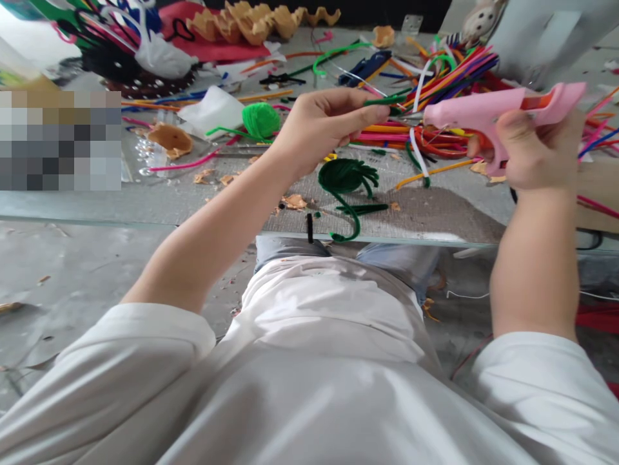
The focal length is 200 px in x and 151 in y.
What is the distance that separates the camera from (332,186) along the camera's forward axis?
0.811ft

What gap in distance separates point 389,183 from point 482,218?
0.477 ft

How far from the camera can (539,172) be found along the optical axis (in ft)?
0.51

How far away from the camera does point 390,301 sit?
0.35 m

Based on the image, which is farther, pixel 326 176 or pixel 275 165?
pixel 326 176

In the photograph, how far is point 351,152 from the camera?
1.077 feet

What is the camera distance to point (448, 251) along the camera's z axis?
1127 millimetres

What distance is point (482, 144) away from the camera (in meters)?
0.19

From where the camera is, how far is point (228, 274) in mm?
1174

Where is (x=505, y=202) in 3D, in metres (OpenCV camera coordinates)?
(0.288, -0.059, 0.265)

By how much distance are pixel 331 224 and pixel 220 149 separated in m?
0.24

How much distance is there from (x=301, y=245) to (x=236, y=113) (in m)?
0.37

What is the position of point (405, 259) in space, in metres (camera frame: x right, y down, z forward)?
(0.239, 0.089, 0.478)

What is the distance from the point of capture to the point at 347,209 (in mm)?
258

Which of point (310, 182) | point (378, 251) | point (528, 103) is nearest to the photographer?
point (528, 103)

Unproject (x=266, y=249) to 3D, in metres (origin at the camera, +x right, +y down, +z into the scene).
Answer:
(-0.108, 0.060, 0.542)

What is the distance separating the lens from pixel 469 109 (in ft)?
0.51

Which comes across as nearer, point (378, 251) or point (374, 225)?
point (374, 225)

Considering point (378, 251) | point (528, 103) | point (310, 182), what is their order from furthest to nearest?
1. point (378, 251)
2. point (310, 182)
3. point (528, 103)

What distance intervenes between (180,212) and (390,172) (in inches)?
12.25

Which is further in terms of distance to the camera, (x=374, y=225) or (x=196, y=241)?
(x=374, y=225)

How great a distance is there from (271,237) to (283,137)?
1.248 feet

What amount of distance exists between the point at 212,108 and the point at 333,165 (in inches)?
11.02
